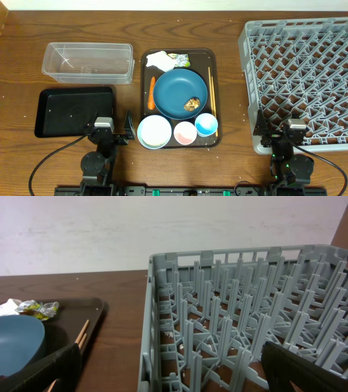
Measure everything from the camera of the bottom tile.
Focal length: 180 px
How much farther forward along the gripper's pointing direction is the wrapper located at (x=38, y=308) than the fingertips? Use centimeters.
~22.8 centimeters
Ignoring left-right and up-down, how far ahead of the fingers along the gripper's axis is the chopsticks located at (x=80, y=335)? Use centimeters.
~19.9 centimeters
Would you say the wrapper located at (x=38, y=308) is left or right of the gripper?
left
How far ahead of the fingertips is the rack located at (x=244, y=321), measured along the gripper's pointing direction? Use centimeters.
~18.5 centimeters
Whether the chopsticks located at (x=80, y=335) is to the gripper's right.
no
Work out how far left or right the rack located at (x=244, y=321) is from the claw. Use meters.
0.124 meters to the right
